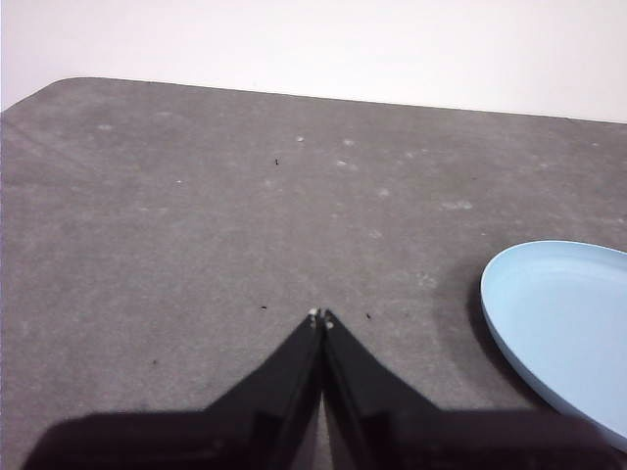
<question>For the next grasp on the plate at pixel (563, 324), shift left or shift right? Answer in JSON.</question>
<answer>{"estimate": "right"}</answer>
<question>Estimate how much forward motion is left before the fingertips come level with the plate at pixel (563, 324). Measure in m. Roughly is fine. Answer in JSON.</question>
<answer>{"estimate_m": 0.16}</answer>
